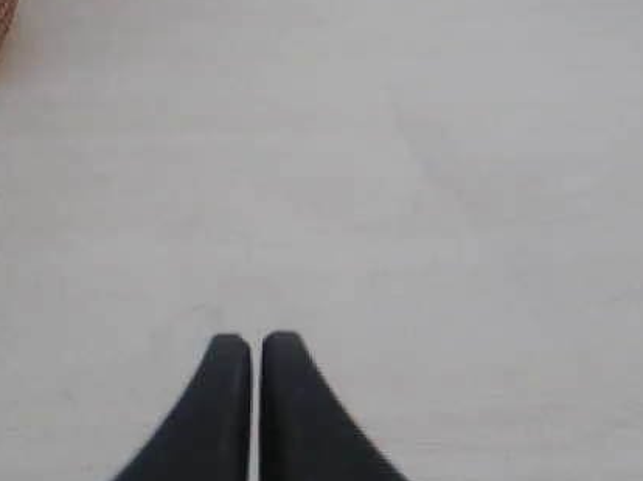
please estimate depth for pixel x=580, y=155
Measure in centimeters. 43.2 cm
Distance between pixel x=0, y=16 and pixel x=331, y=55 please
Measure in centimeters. 21.5 cm
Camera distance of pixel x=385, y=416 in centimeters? 29.7 cm
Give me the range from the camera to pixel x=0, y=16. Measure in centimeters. 45.8 cm
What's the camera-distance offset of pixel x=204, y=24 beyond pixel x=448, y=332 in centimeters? 21.6 cm
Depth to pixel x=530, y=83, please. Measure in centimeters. 49.2 cm
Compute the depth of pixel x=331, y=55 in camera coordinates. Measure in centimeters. 51.4 cm
